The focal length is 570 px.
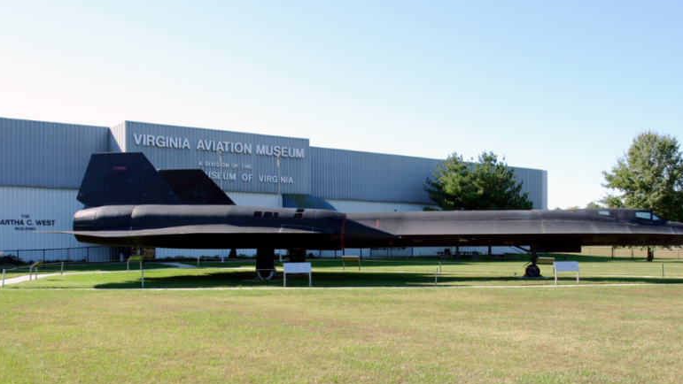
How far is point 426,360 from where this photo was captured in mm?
7142

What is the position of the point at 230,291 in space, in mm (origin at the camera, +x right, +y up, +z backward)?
(-3160, -2872, -16459)

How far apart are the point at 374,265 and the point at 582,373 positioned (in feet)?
80.1

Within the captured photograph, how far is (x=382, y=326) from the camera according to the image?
9.87m

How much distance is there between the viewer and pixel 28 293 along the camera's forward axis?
1569 centimetres

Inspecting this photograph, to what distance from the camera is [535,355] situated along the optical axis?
7.40 metres

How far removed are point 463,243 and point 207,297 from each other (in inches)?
403

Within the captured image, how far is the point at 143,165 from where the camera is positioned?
2242cm

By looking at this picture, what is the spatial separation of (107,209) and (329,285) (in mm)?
8878

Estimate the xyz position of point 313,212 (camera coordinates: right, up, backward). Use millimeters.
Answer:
(-1029, -782, -21124)

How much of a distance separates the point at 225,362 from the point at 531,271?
635 inches

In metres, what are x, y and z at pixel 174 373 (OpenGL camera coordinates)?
(-1.91, -2.10, -6.61)

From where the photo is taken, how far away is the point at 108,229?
20.9 m

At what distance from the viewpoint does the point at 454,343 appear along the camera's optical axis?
27.0ft

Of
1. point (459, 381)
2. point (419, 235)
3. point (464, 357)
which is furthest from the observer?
point (419, 235)

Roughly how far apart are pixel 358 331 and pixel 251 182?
30.2m

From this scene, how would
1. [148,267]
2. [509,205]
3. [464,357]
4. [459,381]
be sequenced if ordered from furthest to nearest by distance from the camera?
[509,205] > [148,267] > [464,357] > [459,381]

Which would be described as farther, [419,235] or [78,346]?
[419,235]

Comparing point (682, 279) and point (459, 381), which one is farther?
point (682, 279)

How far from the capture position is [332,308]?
12336 mm

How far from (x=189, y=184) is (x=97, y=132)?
53.8 feet

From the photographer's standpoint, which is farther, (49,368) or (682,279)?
(682,279)

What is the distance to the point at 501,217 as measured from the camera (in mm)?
20975
